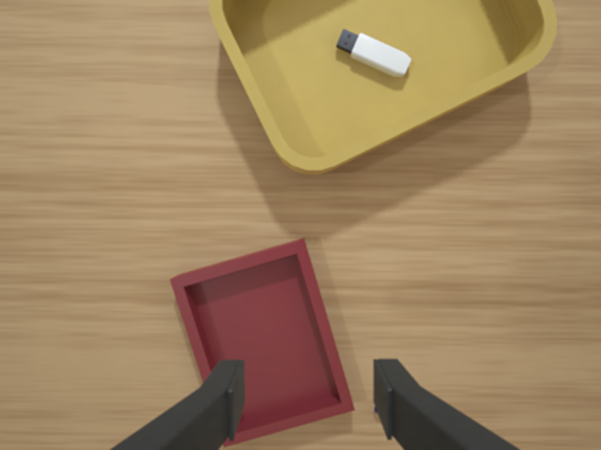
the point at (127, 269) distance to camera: 25.7 cm.
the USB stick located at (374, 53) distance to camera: 23.6 cm.
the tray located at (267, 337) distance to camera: 25.7 cm.
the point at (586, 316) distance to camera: 25.9 cm.
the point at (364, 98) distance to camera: 24.6 cm.
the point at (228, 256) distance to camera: 25.6 cm.
